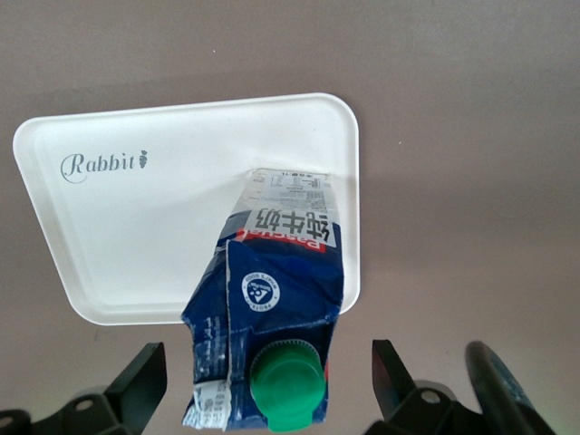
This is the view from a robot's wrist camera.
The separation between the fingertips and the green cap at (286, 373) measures 0.026m.
